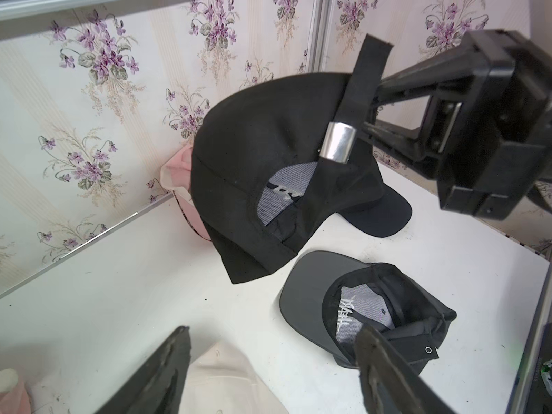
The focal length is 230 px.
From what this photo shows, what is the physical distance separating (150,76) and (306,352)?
0.567 meters

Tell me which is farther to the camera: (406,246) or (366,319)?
(406,246)

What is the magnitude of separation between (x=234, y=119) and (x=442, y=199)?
137 millimetres

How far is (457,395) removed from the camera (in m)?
0.362

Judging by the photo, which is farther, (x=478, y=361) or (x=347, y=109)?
(x=478, y=361)

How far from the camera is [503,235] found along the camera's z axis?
0.547m

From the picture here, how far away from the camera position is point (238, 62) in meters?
0.582

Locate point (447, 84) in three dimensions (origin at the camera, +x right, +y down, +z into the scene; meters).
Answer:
(0.091, -0.061, 0.122)

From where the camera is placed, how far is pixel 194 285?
456 mm

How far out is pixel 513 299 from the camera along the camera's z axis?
0.453m

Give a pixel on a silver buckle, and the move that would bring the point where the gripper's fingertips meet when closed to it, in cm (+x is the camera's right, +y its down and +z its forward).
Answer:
(337, 144), offset (3.8, -8.5, 4.6)

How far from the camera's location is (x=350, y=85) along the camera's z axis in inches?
5.42

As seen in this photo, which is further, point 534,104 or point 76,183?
point 76,183

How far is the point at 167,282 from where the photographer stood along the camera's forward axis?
458mm

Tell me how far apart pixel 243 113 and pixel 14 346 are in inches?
21.73

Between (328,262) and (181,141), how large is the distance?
0.449 meters

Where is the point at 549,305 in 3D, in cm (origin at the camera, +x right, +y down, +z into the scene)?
(52.6, 17.6, 44.9)

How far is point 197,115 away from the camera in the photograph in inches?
22.93
